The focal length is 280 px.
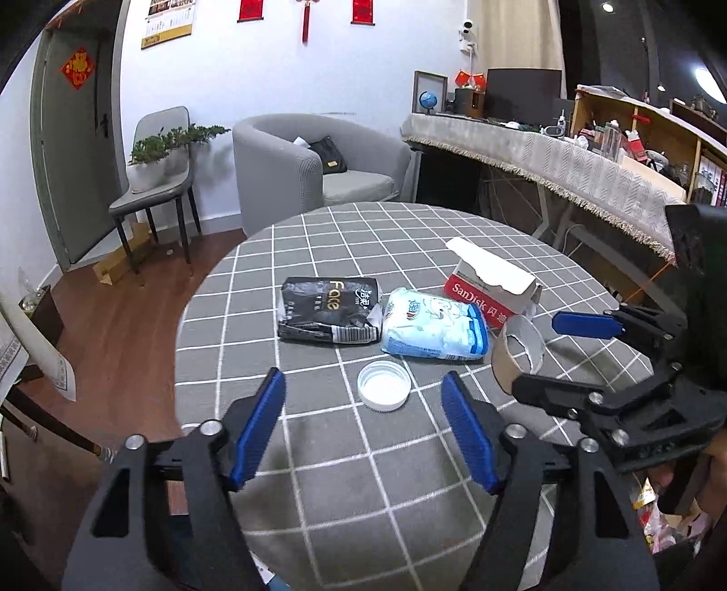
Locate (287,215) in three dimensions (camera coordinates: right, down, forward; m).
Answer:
(-0.258, -0.301, 0.924)

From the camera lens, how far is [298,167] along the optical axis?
0.775 metres

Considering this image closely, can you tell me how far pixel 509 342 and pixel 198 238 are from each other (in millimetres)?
1734

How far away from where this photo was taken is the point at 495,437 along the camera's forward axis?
70mm

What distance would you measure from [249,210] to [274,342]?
3.522 feet

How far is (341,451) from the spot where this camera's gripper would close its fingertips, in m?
0.045

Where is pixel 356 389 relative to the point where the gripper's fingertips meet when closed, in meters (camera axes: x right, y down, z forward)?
(-0.003, 0.018, 0.033)

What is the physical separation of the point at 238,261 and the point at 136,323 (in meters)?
1.026

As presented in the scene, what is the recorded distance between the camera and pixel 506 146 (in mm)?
864

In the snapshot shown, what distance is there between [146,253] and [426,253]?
167.3 cm

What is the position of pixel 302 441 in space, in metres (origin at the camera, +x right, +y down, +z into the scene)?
(-0.032, 0.075, 0.134)

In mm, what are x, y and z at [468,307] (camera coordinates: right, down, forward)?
(82, 4, 203)

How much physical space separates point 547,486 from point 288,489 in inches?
5.61

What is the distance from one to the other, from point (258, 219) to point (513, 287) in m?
1.087

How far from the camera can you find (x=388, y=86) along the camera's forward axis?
1.304 metres

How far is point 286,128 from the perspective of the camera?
1173mm

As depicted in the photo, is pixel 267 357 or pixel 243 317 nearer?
pixel 267 357

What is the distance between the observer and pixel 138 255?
47.79 inches

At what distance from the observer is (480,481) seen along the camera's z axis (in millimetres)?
63

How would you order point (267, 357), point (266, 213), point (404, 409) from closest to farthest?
point (404, 409), point (267, 357), point (266, 213)

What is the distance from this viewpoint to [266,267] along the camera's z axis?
0.265m

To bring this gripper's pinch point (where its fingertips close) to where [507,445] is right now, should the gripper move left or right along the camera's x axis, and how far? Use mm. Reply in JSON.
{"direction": "right", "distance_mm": 43}

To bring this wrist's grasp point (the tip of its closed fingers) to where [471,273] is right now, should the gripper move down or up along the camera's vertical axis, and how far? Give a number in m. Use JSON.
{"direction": "up", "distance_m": 0.060}

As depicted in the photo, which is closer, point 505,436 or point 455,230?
point 505,436

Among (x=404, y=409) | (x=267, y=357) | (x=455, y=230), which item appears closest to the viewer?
(x=404, y=409)

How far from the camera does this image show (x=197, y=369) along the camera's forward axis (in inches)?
6.43

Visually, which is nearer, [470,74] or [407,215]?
[407,215]
